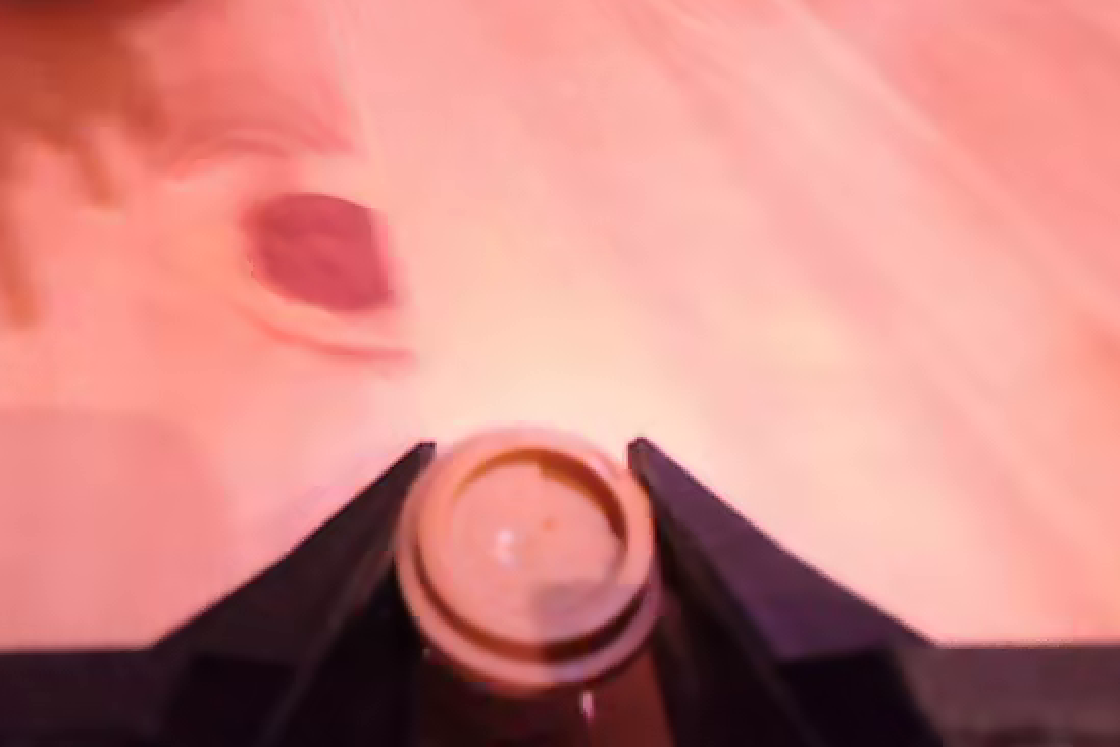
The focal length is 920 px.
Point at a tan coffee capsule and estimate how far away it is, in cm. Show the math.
Position in the image: (523, 541)
Edges: (511, 429), (542, 692)
Size in pixels = √((542 - 511)² + (692 - 429)²) = 265 px
Physical size ≈ 2.8 cm
Distance = focal length × physical size / size in pixels = 920 × 2.8 / 265 = 9.7 cm
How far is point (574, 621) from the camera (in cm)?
9.2
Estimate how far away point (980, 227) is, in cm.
19.8
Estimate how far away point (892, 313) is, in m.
0.175
